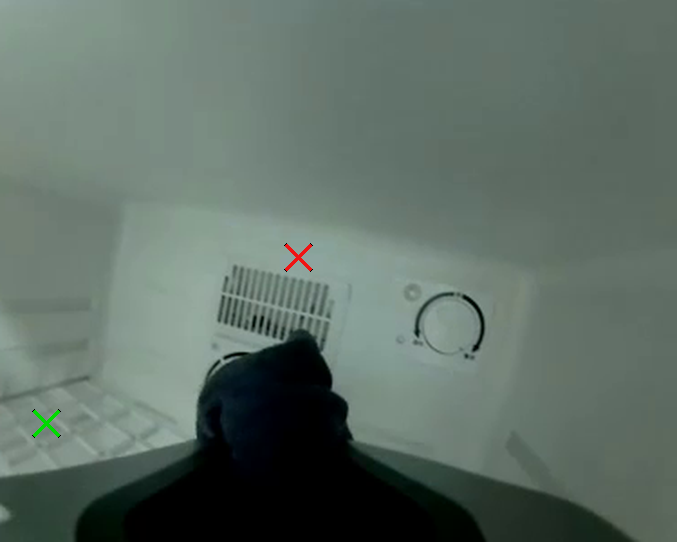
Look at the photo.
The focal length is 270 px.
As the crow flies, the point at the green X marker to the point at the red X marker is 23.5 centimeters.
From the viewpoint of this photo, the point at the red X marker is 19.1 centimeters away.
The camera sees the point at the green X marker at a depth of 11.1 centimeters.
